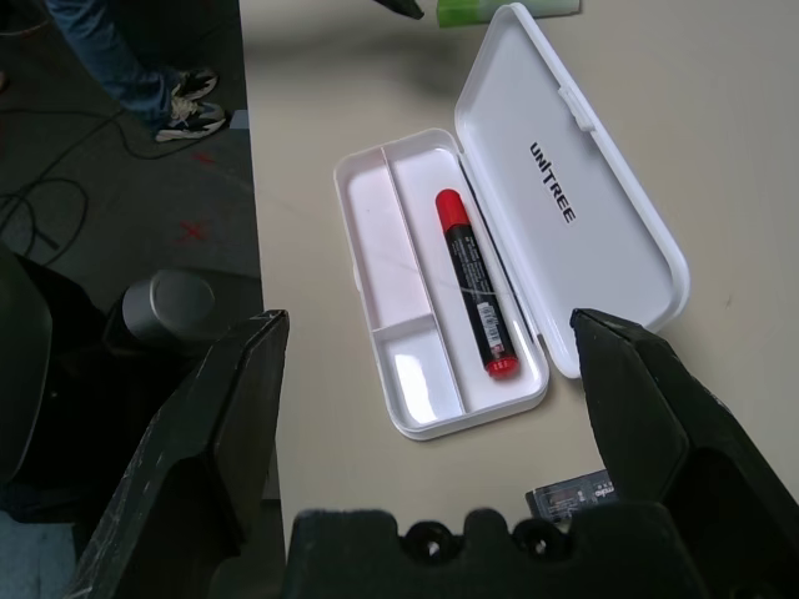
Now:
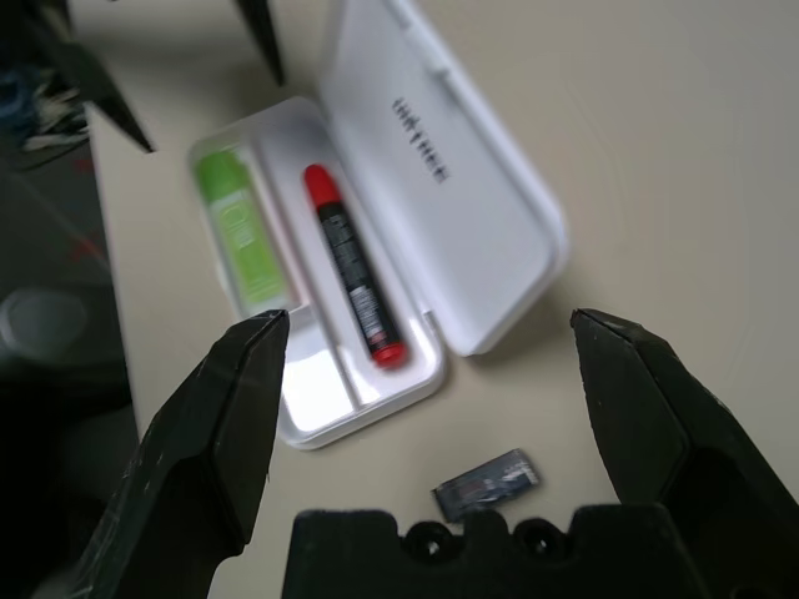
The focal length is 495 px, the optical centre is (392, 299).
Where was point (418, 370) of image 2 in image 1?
[526, 384]
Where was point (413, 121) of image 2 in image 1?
[547, 164]
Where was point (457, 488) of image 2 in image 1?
[551, 494]
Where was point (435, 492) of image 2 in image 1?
[529, 495]
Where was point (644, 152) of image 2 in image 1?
[766, 210]
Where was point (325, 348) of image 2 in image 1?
[441, 353]
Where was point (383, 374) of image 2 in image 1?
[494, 383]
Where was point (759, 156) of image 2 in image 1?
out of view
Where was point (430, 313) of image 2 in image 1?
[541, 336]
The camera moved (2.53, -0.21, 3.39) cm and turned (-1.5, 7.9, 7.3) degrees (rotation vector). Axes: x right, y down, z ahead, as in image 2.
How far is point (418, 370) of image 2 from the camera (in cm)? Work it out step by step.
Same point in image 1: (526, 384)
Lens distortion: small
With the camera's turn undone = (526, 384) rotated by (1.5, -7.9, -7.3) degrees = (463, 356)
Shift in x = 463 - 418 = 45 px
Pixels from centre = 463 - 392 = 71 px
Depth = (focal length × move right - pixels from centre × move ahead) / shift = (495 × 2.53 - 71 × 3.39) / 45 = (1252.35 - 240.69) / 45 = 1011.66 / 45 = 22.5 cm
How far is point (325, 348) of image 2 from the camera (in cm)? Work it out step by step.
Same point in image 1: (441, 353)
Lens distortion: small
With the camera's turn undone = (441, 353) rotated by (1.5, -7.9, -7.3) degrees = (378, 337)
Shift in x = 378 - 325 = 53 px
Pixels from centre = 378 - 392 = -14 px
Depth = (focal length × move right - pixels from centre × move ahead) / shift = (495 × 2.53 - (-14) × 3.39) / 53 = (1252.35 - (-47.46)) / 53 = 1299.81 / 53 = 24.5 cm
